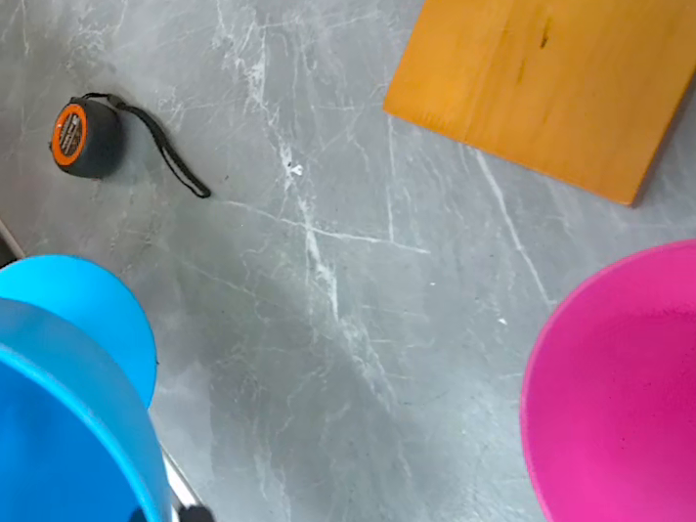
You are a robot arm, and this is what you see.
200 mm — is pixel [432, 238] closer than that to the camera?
No
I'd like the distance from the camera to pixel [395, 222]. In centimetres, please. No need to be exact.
The camera is 38 cm from pixel [395, 222].
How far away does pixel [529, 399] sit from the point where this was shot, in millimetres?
Around 183 mm.
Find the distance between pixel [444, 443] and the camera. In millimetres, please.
365 mm, roughly.
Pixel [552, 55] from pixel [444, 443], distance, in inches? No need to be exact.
My estimate is 7 in.
